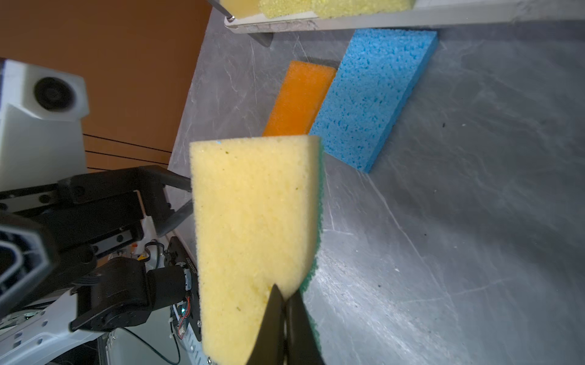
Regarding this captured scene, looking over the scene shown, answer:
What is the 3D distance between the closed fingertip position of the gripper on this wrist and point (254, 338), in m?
0.025

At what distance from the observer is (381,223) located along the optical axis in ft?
0.619

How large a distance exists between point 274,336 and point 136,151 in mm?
618

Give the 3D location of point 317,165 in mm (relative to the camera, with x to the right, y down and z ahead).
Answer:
(13, -4, 82)

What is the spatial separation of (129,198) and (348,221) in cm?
21.3

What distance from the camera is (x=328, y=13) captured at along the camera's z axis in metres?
0.167

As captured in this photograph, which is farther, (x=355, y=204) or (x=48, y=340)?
(x=48, y=340)

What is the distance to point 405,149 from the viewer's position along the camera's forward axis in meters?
0.183

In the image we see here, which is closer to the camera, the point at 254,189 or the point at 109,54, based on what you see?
the point at 254,189

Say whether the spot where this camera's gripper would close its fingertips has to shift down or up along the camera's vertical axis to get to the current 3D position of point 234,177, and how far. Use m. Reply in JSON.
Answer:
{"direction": "up", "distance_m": 0.050}

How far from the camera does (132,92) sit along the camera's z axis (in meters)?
0.478

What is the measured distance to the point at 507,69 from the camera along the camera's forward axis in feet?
0.483

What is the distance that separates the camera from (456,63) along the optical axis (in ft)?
0.544

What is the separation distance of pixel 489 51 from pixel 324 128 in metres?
0.137

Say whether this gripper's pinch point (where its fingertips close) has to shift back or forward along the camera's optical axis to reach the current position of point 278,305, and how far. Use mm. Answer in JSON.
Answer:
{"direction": "back", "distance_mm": 17}

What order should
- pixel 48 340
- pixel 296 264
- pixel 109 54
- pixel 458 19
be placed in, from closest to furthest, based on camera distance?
pixel 296 264
pixel 458 19
pixel 48 340
pixel 109 54

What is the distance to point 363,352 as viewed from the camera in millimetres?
187

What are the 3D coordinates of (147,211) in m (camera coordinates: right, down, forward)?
(-0.135, 0.032, 0.199)

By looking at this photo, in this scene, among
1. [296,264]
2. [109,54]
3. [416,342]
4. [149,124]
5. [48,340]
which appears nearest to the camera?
[296,264]

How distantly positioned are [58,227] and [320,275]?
0.734ft

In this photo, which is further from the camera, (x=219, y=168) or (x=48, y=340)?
(x=48, y=340)

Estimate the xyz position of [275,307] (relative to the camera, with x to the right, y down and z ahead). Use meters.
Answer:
(-0.004, 0.046, 0.076)

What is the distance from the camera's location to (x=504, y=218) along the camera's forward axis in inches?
5.51

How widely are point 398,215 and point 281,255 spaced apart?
139 mm

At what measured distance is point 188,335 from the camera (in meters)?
0.371

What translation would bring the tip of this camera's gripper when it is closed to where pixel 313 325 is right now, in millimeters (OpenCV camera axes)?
(31, 100, 126)

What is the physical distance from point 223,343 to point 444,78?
0.779 feet
